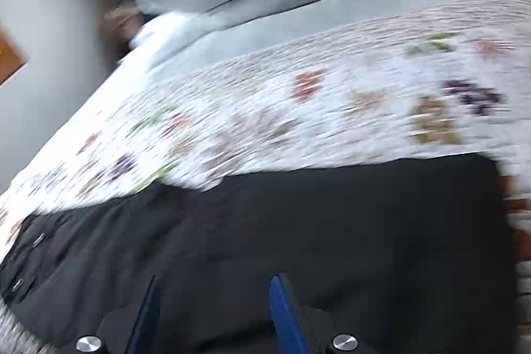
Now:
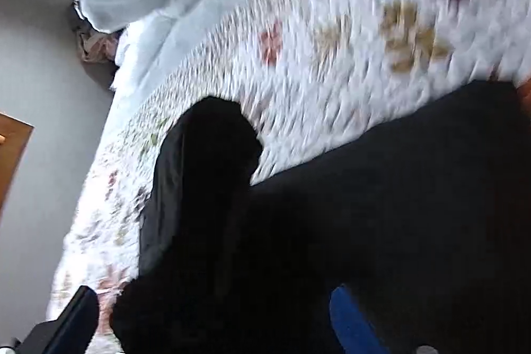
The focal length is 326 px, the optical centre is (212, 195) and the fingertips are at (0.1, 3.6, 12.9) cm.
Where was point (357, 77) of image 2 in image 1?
[384, 135]
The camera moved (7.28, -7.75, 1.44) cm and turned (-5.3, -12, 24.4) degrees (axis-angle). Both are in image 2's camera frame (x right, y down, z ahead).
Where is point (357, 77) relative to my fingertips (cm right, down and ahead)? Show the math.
Same point in image 1: (384, 135)
Lens distortion: too large to triangulate
Estimated depth ≈ 25.8 cm
Right of the camera ≈ 13.0 cm
Down from the camera ≈ -10.6 cm
Offset = (right, down, depth) - fingertips = (13.0, -10.6, 25.8) - (0.1, 3.6, 12.9) = (12.9, -14.2, 12.9) cm
If I closed now, would that point be between the fingertips? no
